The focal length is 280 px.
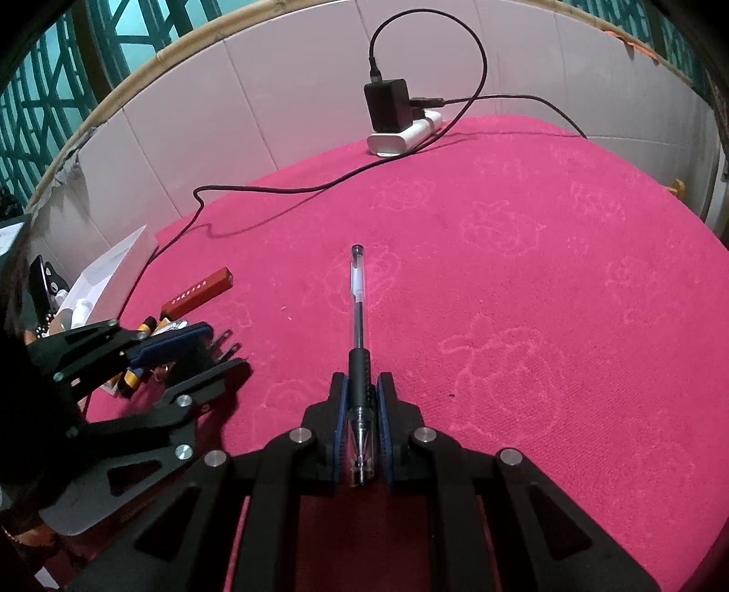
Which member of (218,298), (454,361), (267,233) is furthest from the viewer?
(267,233)

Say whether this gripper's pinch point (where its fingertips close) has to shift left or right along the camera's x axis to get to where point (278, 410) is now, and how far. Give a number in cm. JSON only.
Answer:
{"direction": "left", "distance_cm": 4.5}

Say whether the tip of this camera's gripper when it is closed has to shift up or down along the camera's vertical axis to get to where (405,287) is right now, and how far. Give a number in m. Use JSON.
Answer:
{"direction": "up", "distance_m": 0.049}

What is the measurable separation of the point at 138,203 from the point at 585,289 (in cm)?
60.6

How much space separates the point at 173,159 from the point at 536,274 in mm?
499

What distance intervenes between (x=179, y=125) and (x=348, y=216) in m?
0.340

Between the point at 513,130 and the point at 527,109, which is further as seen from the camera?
the point at 527,109

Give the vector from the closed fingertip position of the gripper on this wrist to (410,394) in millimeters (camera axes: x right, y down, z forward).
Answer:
(21, 4, -5)

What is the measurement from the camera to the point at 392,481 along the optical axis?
0.222 feet

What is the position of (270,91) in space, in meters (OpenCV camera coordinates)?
(-0.131, -0.311, 0.299)

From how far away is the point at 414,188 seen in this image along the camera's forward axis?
0.241 meters

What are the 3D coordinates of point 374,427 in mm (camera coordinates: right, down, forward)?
(5, 50, 110)

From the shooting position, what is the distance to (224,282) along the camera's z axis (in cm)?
21.0

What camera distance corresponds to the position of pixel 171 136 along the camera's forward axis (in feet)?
0.990

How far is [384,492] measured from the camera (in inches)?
3.86

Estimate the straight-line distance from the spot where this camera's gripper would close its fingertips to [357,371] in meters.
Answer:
0.010

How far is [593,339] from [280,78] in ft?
1.487

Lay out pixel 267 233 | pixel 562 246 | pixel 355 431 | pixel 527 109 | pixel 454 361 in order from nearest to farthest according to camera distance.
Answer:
pixel 355 431, pixel 454 361, pixel 562 246, pixel 267 233, pixel 527 109

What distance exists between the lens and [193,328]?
15.0 centimetres

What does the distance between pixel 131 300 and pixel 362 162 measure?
0.345 metres

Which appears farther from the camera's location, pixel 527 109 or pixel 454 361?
pixel 527 109

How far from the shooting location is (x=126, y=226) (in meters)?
0.378

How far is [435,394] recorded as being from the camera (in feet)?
0.396

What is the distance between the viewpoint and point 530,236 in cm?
16.5

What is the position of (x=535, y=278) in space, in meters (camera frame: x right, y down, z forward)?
(0.103, -0.017, 0.143)

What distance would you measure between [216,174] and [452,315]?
423 mm
